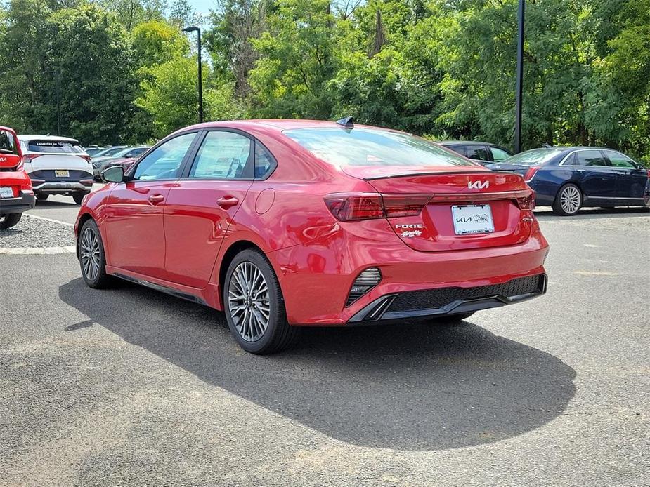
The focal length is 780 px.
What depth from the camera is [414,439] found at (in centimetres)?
356

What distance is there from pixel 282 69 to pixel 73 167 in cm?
2481

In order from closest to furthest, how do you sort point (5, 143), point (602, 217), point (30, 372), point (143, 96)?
point (30, 372)
point (5, 143)
point (602, 217)
point (143, 96)

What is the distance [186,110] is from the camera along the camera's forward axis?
43.2 m

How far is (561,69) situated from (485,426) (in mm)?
23089

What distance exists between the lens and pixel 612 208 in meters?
18.4

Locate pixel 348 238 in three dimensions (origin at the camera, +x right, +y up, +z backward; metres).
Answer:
(0.13, 0.03, -4.42)

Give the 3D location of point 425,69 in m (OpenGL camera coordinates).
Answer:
(4.49, 7.78, -35.06)

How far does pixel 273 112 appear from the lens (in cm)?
4228

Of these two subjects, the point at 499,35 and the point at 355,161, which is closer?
the point at 355,161

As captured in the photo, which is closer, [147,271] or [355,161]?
[355,161]

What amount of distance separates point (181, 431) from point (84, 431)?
0.46m

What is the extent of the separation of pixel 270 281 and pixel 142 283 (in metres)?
1.97

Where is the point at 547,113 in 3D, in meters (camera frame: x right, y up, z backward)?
(7.00, 4.10, -24.66)

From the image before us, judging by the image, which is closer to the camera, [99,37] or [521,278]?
[521,278]

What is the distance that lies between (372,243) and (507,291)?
1030 millimetres

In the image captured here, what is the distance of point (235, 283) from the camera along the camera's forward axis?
518 centimetres

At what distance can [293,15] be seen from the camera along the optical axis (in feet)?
136

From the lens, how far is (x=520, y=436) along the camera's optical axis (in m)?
3.61

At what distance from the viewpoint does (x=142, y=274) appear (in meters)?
6.38

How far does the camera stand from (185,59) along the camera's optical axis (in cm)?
4409

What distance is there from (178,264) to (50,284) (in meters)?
2.43

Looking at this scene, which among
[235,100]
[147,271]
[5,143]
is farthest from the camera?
[235,100]
